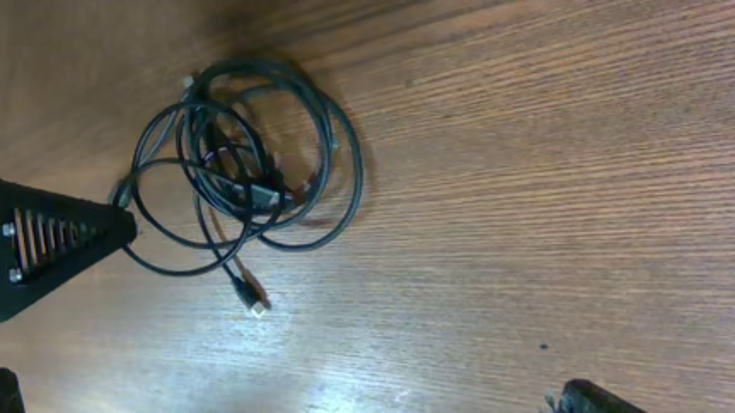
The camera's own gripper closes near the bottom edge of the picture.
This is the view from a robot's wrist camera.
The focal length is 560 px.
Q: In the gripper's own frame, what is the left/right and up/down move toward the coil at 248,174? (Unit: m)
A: Go 0.028 m to the left and 0.048 m down.
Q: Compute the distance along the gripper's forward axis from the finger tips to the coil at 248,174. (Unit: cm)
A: It's 22.4 cm.
